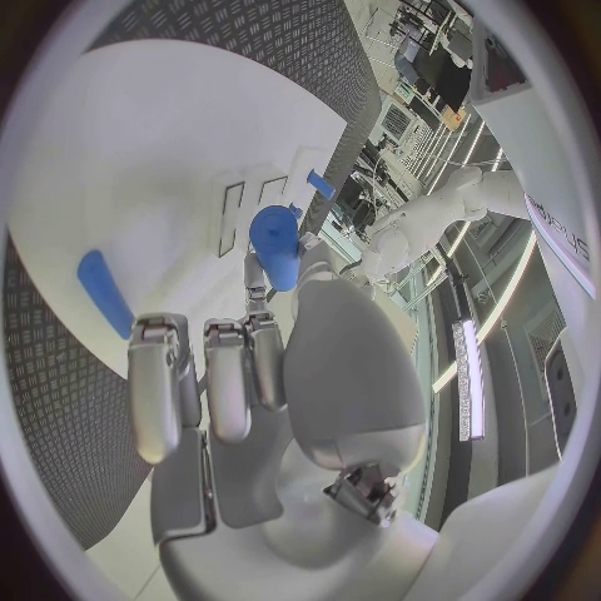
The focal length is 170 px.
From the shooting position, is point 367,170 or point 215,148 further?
point 367,170

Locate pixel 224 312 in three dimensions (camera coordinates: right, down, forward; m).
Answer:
(-0.110, 0.016, 0.251)

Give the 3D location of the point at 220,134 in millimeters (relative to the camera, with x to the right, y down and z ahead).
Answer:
(-45, -81, 78)

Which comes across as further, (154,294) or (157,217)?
(154,294)

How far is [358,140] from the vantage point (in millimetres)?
373

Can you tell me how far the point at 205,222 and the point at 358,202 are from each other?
1.757 m

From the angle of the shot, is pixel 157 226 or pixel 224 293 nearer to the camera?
pixel 157 226

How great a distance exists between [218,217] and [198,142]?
0.048 meters

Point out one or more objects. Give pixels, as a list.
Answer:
- board (150,150)

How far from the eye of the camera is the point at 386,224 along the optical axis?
0.343m

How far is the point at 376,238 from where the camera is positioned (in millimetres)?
344

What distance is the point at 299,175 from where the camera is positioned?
206 mm

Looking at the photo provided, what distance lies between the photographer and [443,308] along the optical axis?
189.6 centimetres

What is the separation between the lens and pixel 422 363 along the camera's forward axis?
74.70 inches

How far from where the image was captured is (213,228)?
0.121 meters

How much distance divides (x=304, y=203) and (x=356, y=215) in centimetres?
155.4

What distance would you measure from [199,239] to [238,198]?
0.132 feet

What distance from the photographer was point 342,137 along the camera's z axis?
257 mm
